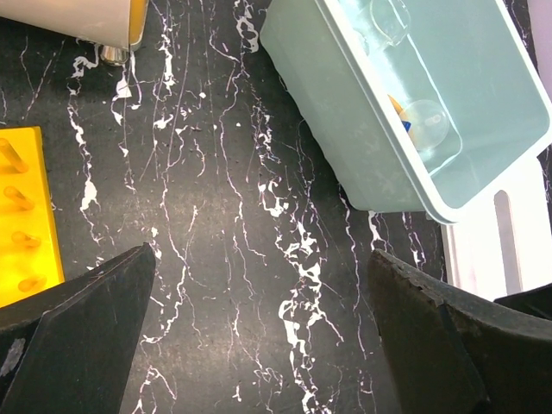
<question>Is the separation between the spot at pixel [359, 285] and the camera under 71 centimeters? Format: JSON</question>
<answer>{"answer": true}</answer>
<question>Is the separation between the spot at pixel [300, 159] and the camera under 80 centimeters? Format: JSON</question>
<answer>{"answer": true}</answer>
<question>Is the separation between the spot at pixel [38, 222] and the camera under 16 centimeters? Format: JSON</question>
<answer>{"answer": false}</answer>
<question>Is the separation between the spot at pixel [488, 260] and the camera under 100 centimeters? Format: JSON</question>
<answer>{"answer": true}</answer>
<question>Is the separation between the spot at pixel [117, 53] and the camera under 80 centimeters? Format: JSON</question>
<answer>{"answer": true}</answer>
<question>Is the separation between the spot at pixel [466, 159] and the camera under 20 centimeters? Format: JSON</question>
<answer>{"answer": false}</answer>
